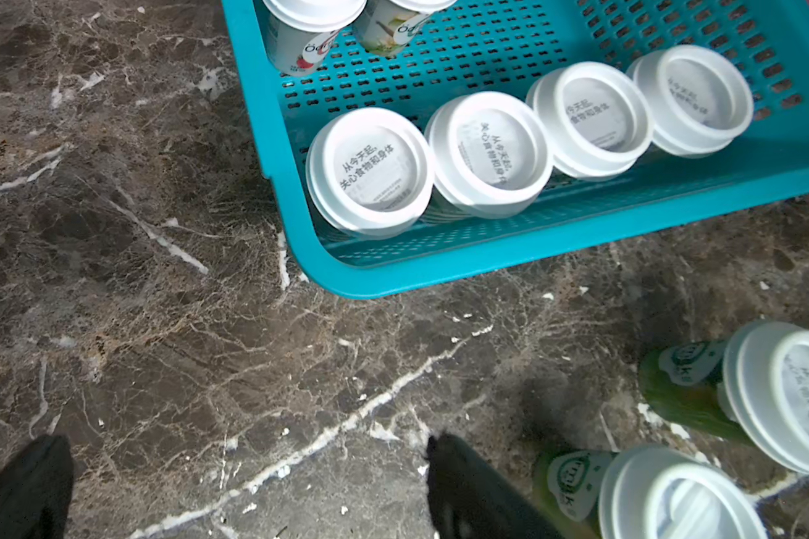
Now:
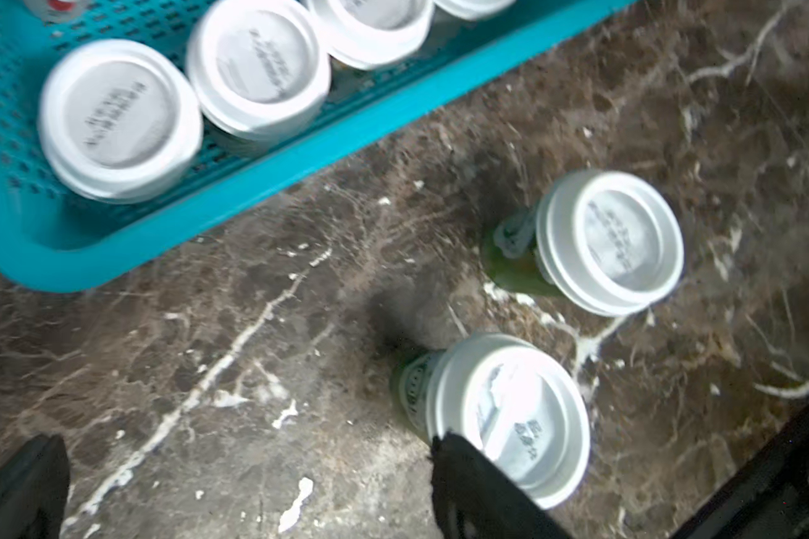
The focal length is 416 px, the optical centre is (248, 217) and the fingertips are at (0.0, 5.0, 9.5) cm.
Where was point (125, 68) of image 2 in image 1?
[382, 132]
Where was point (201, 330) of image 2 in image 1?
[366, 363]
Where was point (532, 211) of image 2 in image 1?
[713, 346]
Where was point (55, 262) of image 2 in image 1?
[344, 274]
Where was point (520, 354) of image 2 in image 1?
[705, 476]
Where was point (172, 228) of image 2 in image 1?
[413, 276]
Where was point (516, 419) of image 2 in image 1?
[690, 538]
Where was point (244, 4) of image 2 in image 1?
[485, 102]
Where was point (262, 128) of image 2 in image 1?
[483, 206]
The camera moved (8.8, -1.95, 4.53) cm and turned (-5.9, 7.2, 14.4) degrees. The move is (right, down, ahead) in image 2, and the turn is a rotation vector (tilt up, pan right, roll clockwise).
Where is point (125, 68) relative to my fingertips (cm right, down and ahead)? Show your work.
Same point in image 1: (382, 132)
Lens distortion: small
Without the rotation = (382, 132) rotated by (5.9, -7.2, -14.4) degrees = (299, 65)
Shift in x = 299 - 125 = 174 px
Pixels from centre = 299 - 248 = 51 px
Depth = (focal length × move right - pixels from centre × move ahead) / shift = (416 × 8.8 - 51 × 4.53) / 174 = (3660.8 - 231.03) / 174 = 3429.77 / 174 = 19.7 cm
Right of the camera ≈ -5.8 cm
Down from the camera ≈ -6.6 cm
Offset = (right, down, depth) - fingertips = (-5.8, -6.6, 19.7) - (0.0, 5.0, 9.5) = (-5.8, -11.6, 10.2) cm
If I closed now, would that point be between the fingertips? no
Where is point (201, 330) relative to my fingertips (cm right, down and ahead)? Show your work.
Same point in image 1: (366, 363)
Lens distortion: small
Without the rotation = (366, 363) rotated by (5.9, -7.2, -14.4) degrees = (335, 288)
Shift in x = 335 - 201 = 134 px
Pixels from centre = 335 - 248 = 87 px
Depth = (focal length × move right - pixels from centre × move ahead) / shift = (416 × 8.8 - 87 × 4.53) / 134 = (3660.8 - 394.11) / 134 = 3266.69 / 134 = 24.4 cm
Right of the camera ≈ -2.8 cm
Down from the camera ≈ 6.2 cm
Offset = (right, down, depth) - fingertips = (-2.8, 6.2, 24.4) - (0.0, 5.0, 9.5) = (-2.8, 1.2, 14.9) cm
If I closed now, would that point be between the fingertips? no
